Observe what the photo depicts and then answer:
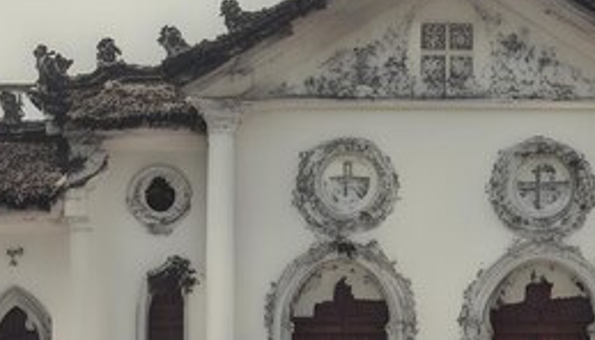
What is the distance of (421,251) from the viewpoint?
30435 mm

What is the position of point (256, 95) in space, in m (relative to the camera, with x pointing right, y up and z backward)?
(-0.67, 1.22, -30.62)

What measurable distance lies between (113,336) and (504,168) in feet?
23.8

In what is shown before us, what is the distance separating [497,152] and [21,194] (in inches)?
326

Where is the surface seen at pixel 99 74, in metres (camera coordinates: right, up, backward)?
(-3.36, 1.63, -32.26)

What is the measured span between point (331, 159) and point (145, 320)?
4387mm

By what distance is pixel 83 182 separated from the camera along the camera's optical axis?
31.6 m

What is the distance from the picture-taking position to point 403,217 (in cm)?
3051

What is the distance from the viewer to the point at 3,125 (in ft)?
114

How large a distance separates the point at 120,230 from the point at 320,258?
3.74 metres

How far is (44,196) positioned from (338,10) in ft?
20.4

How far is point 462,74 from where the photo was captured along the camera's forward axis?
100 ft

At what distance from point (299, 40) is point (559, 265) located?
5.62 meters

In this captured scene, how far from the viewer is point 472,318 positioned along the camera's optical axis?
99.2 ft

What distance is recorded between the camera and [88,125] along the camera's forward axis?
31222mm

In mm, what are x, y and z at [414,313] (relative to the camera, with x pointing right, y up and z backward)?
(1902, -2335, -30353)

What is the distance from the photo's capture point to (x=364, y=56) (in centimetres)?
3074

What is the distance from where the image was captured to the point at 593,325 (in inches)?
1200
